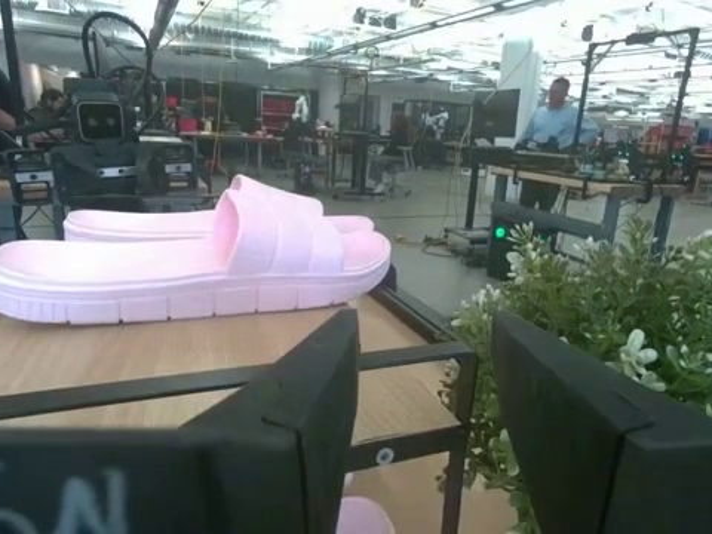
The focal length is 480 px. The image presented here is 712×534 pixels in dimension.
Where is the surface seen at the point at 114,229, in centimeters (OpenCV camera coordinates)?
(-18.2, -2.9, 37.1)

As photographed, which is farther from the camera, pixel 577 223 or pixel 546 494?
pixel 577 223

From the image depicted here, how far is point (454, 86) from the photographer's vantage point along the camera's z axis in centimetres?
450.5

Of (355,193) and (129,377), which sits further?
(355,193)

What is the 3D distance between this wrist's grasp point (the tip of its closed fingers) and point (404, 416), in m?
0.103

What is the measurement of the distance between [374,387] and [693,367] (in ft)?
0.420

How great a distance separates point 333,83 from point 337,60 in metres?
0.218

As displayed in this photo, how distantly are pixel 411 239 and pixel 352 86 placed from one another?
1.571 m

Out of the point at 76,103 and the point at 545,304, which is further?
the point at 76,103

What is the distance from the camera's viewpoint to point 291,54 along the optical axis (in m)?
4.588

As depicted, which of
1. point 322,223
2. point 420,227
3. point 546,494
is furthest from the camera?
point 420,227

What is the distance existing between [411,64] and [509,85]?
97.0 cm

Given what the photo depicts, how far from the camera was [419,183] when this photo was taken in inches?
187.29

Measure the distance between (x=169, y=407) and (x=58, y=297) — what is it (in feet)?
0.358

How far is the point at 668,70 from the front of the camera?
378.2 cm

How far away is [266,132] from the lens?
15.537 feet

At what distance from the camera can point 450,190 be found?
4.707m

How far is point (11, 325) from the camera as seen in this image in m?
0.270

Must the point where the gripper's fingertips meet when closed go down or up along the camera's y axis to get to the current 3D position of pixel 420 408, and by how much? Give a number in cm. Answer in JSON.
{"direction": "down", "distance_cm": 4.2}

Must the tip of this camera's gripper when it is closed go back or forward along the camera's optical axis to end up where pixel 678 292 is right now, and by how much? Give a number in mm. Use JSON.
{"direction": "forward", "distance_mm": 87}

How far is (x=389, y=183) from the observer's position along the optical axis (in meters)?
4.795

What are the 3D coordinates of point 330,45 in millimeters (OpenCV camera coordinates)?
(-241, -2088, 4543)

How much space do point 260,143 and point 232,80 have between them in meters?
0.636

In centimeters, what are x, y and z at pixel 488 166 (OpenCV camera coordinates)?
(109.4, -82.5, 392.6)

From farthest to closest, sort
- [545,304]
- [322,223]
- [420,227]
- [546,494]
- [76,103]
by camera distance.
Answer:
1. [420,227]
2. [76,103]
3. [322,223]
4. [545,304]
5. [546,494]

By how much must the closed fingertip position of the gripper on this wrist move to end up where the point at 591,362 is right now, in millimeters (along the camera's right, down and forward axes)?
(25, -2, -29)

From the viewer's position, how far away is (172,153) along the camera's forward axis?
57.1 cm
